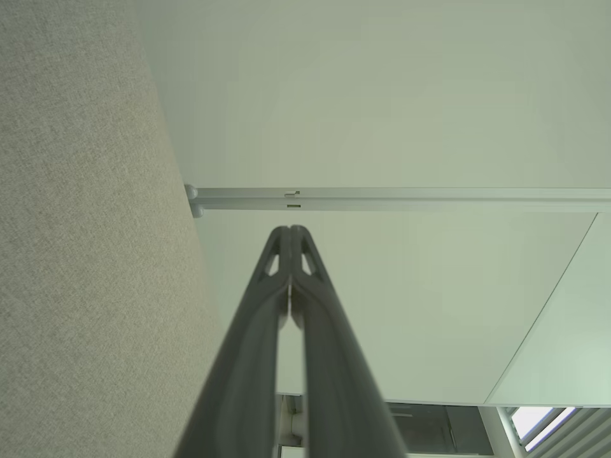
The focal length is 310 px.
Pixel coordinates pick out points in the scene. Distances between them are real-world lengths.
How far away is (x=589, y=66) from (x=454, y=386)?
1000 mm

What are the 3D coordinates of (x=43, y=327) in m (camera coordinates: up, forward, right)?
(-0.066, 0.188, -0.173)

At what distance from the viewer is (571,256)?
784 millimetres

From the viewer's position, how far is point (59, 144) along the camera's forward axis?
7.70 inches

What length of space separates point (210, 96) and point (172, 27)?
0.14 m

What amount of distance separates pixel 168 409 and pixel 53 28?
0.40 m

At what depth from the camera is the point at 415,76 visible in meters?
0.56

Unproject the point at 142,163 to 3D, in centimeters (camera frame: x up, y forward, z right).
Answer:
(6.6, 29.8, -16.4)

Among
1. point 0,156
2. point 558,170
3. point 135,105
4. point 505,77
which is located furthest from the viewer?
point 558,170

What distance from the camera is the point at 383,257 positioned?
0.80 meters

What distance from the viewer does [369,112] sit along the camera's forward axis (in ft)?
1.97

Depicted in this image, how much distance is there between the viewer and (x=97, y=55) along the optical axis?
0.23 m

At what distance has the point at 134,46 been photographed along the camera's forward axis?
0.918 feet

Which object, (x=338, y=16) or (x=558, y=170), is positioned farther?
(x=558, y=170)

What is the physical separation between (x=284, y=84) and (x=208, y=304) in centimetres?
42.4

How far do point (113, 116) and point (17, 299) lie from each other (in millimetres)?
164

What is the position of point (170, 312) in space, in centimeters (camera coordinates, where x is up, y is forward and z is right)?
(-10.1, 36.5, -16.3)

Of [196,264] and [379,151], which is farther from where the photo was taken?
[379,151]

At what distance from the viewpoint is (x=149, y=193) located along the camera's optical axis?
0.31 m

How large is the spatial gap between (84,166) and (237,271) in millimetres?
689

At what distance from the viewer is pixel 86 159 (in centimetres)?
22.2

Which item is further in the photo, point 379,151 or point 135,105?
point 379,151

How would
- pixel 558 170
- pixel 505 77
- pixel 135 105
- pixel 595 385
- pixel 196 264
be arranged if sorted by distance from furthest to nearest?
pixel 595 385, pixel 558 170, pixel 505 77, pixel 196 264, pixel 135 105
